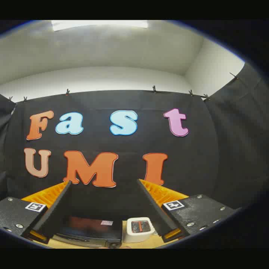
Quick one: depth of the point at [28, 175] in millimetres? 658 mm
Quick one: depth of the point at [81, 171] in millimetres? 706 mm
Okay, the point at [151, 103] versus the point at [114, 155]: which one's closer to the camera? the point at [114, 155]
What's the 3D distance the point at [151, 103] to the point at [81, 171] in millimetres? 777 mm
Work out how far the point at [37, 190] is from the camera's viewpoint. (Unit: millimetres) 633 mm
Distance, the point at [53, 129] to the point at [37, 190] in millimetres? 598 mm
Straight-line distance, the point at [28, 175] to the point at [114, 155] in millimetres? 753 mm
